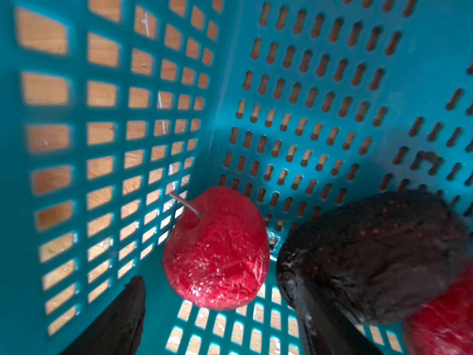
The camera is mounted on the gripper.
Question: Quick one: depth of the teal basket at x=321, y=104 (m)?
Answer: 0.111 m

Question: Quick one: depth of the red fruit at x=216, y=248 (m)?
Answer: 0.093 m

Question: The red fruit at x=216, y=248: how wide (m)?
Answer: 0.053 m

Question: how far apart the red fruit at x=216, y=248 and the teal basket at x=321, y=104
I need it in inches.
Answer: 3.6 in

